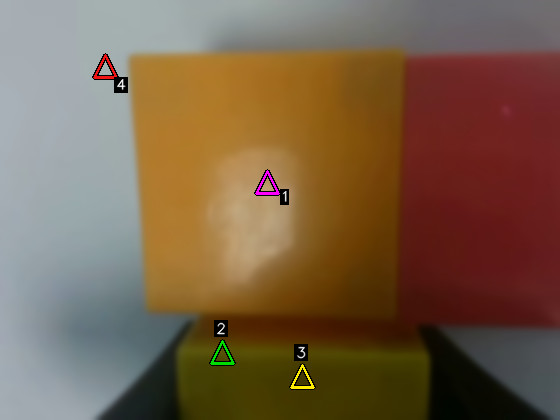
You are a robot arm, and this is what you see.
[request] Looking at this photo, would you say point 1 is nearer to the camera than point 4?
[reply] Yes
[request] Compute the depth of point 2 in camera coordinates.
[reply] Approximately 10.3 cm
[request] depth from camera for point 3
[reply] Approximately 10.2 cm
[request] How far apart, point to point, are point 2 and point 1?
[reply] Approximately 3.4 cm
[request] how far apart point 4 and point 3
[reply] Approximately 8.1 cm
